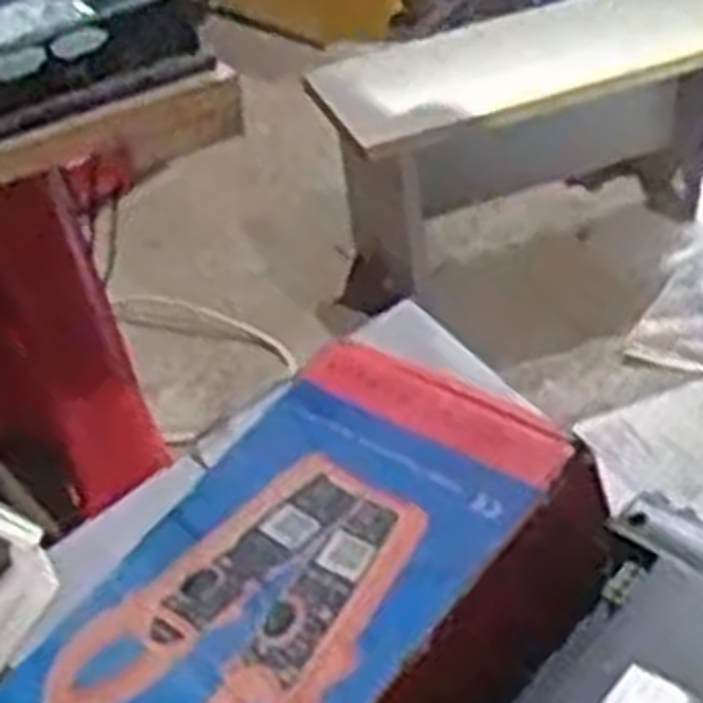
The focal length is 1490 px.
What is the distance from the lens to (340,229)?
1.567 metres

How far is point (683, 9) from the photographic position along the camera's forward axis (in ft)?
4.667

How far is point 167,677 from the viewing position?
51.3cm

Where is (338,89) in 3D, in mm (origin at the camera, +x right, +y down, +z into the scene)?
(-12, -245, 1398)

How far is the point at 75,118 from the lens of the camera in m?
0.771

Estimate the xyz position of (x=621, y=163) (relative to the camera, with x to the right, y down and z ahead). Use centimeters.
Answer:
(28.0, -19.5, 153.9)

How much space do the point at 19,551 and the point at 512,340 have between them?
95.6 cm

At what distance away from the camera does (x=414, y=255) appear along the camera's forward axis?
137.2 cm

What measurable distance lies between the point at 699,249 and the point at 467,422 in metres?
0.847

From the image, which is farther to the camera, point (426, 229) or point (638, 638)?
point (426, 229)

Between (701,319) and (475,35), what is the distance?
1.247ft

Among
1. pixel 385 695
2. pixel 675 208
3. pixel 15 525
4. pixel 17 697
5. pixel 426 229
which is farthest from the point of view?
pixel 675 208

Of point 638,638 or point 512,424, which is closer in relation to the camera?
point 638,638

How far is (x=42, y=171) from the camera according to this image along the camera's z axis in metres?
0.797

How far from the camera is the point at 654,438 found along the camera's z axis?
81.5 centimetres

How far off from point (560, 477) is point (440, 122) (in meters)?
0.831

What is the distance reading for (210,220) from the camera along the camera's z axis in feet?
5.790

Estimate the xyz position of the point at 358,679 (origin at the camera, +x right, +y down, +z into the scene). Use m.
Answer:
(0.002, 0.109, 0.491)

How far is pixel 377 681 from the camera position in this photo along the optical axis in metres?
0.487

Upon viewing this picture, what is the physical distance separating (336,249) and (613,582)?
3.543 feet

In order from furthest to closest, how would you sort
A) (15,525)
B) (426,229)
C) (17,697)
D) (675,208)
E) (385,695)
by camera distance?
(675,208)
(426,229)
(15,525)
(17,697)
(385,695)

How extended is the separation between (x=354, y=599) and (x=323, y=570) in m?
0.018

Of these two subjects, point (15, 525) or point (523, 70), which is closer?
point (15, 525)
